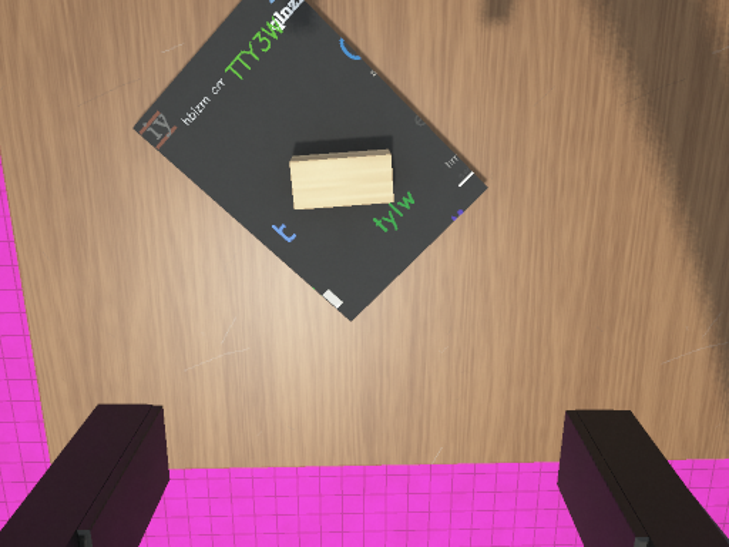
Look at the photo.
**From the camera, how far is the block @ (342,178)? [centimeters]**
Roughly 36.8 cm.

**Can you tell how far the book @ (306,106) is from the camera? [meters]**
Roughly 0.379 m.

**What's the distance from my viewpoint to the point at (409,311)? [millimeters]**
Roughly 428 mm.

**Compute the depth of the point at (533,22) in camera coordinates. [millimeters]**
Roughly 378 mm.

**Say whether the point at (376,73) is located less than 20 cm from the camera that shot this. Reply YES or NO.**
NO.

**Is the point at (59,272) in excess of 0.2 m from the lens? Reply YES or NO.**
YES.

